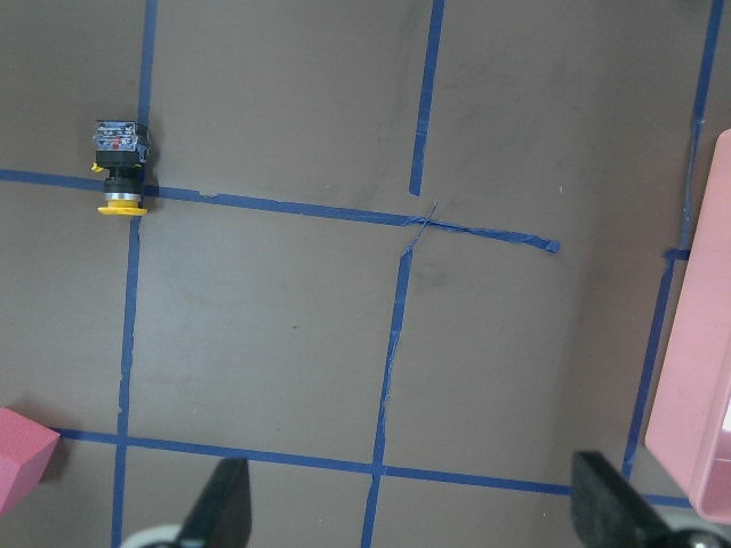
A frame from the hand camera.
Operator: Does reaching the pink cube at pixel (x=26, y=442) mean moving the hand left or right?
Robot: Left
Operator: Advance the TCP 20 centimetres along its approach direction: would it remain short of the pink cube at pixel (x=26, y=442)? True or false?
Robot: True
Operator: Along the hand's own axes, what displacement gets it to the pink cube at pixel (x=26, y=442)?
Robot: 31.6 centimetres to the left, 12.1 centimetres down, 29.2 centimetres forward
